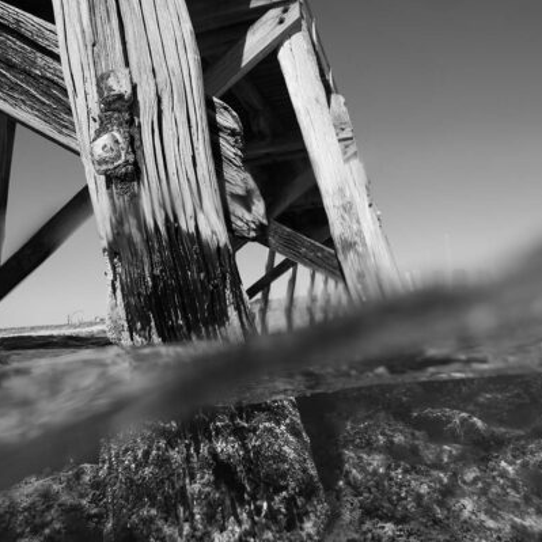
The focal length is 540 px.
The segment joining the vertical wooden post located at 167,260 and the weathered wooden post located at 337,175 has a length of 5 ft.
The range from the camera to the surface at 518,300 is 4 ft.
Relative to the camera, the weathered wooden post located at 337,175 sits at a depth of 9 ft.
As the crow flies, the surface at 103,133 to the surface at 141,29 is 1 ft.
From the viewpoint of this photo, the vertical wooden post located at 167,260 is 5 ft away.
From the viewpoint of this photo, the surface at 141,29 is 5 ft away.
